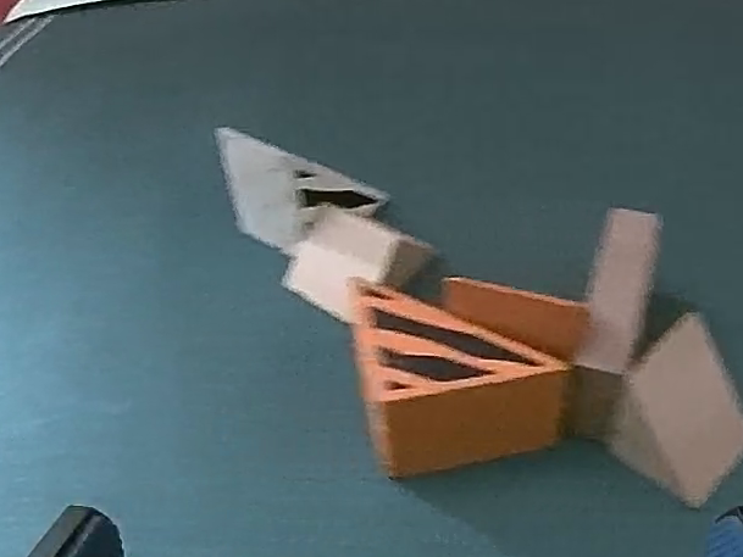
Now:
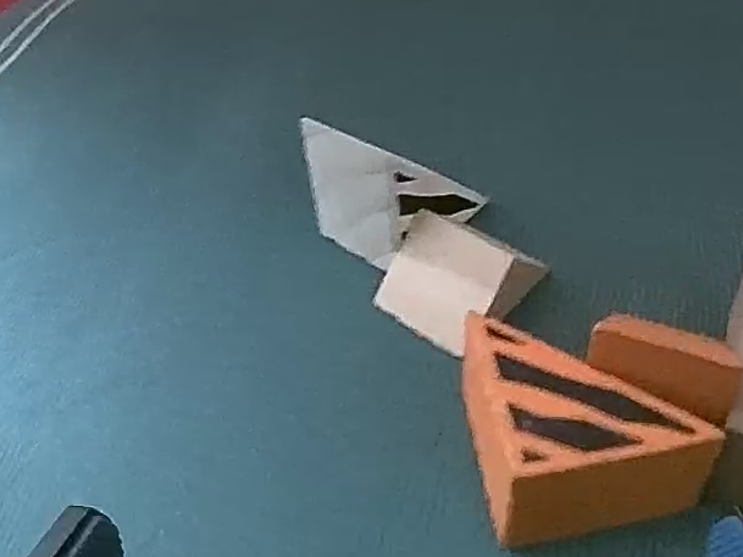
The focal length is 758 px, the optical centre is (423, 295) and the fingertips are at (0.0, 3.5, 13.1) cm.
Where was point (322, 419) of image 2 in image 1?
[236, 385]
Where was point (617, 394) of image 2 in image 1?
[476, 337]
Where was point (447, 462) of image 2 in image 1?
[343, 413]
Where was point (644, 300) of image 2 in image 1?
[521, 272]
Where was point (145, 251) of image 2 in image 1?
[86, 253]
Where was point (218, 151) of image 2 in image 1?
[153, 164]
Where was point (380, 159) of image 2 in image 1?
[282, 159]
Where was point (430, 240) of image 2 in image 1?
[331, 229]
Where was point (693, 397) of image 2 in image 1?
[543, 339]
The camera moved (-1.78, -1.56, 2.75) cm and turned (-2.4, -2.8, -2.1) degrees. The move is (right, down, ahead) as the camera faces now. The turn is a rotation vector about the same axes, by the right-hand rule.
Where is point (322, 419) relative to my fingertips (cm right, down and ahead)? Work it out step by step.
In image 1: (236, 385)
Lens distortion: small
With the camera's turn undone = (236, 385) rotated by (2.4, 2.8, 2.1) degrees = (273, 346)
Disparity in y = 346 - 419 = -73 px
Pixels from centre = 346 - 295 = 51 px
Depth = (focal length * move down - pixels from centre * move ahead) / disparity = (758 * (-1.56) - 51 * 2.75) / (-73) = (-1182.48 - 140.25) / (-73) = -1322.73 / (-73) = 18.1 cm
Right of the camera = (x - centre x) * depth / focal length = (322 - 423) * 18.1 / 758 = -2.4 cm
Down from the camera = (y - centre y) * depth / focal length = (419 - 295) * 18.1 / 758 = 3.0 cm
From the fingertips = (right, down, depth) - fingertips = (-2.4, 3.0, 18.1) - (0.0, 3.5, 13.1) = (-2.4, -0.5, 5.0) cm
Between the fingers? no
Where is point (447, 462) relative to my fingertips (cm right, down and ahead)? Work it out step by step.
In image 1: (343, 413)
Lens distortion: small
With the camera's turn undone = (343, 413) rotated by (2.4, 2.8, 2.1) degrees = (377, 378)
Disparity in y = 378 - 462 = -84 px
Pixels from centre = 378 - 295 = 83 px
Depth = (focal length * move down - pixels from centre * move ahead) / disparity = (758 * (-1.56) - 83 * 2.75) / (-84) = (-1182.48 - 228.25) / (-84) = -1410.73 / (-84) = 16.8 cm
Right of the camera = (x - centre x) * depth / focal length = (447 - 423) * 16.8 / 758 = 0.5 cm
Down from the camera = (y - centre y) * depth / focal length = (462 - 295) * 16.8 / 758 = 3.7 cm
From the fingertips = (right, down, depth) - fingertips = (0.5, 3.7, 16.8) - (0.0, 3.5, 13.1) = (0.5, 0.2, 3.7) cm
Between the fingers? no
